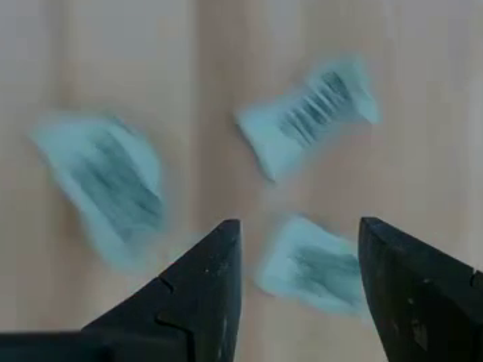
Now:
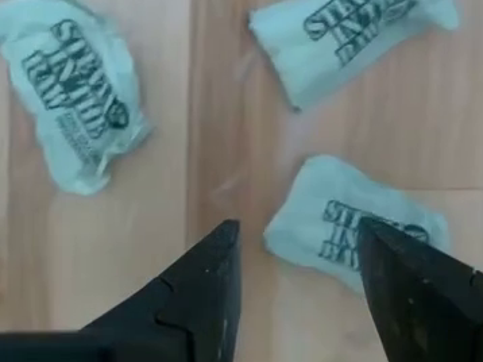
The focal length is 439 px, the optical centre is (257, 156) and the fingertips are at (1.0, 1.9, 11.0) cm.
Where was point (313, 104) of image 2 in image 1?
[283, 177]
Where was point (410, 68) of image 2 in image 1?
[346, 152]
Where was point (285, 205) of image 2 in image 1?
[265, 252]
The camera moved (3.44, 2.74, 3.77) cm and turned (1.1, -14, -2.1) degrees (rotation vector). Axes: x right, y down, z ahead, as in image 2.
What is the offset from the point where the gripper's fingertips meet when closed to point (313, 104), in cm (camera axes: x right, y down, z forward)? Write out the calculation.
Match in image 1: (283, 177)
Lens distortion: small
Corrected for the turn = (283, 177) rotated by (-1.1, 14, 2.1) degrees = (394, 190)
Disparity in y = 190 - 104 = 86 px
Pixels from centre = 190 - 156 = 34 px
Depth = (focal length · move down - pixels from centre · move ahead) / disparity = (439 · 2.74 - 34 · 3.77) / 86 = (1202.86 - 128.18) / 86 = 1074.68 / 86 = 12.5 cm
Right of the camera = (x - centre x) · depth / focal length = (313 - 257) · 12.5 / 439 = 1.6 cm
Down from the camera = (y - centre y) · depth / focal length = (104 - 156) · 12.5 / 439 = -1.5 cm
Offset = (right, down, depth) - fingertips = (1.6, -1.5, 12.5) - (1.0, 1.9, 11.0) = (0.6, -3.4, 1.5) cm
Between the fingers? no
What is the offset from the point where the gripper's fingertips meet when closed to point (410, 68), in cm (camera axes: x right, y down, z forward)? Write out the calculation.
Match in image 1: (346, 152)
Lens distortion: small
Corrected for the turn = (346, 152) rotated by (-1.1, 14, 2.1) degrees = (466, 166)
Disparity in y = 166 - 68 = 98 px
Pixels from centre = 166 - 156 = 10 px
Depth = (focal length · move down - pixels from centre · move ahead) / disparity = (439 · 2.74 - 10 · 3.77) / 98 = (1202.86 - 37.7) / 98 = 1165.16 / 98 = 11.9 cm
Right of the camera = (x - centre x) · depth / focal length = (410 - 257) · 11.9 / 439 = 4.1 cm
Down from the camera = (y - centre y) · depth / focal length = (68 - 156) · 11.9 / 439 = -2.4 cm
Offset = (right, down, depth) - fingertips = (4.1, -2.4, 11.9) - (1.0, 1.9, 11.0) = (3.1, -4.3, 0.9) cm
Between the fingers? no
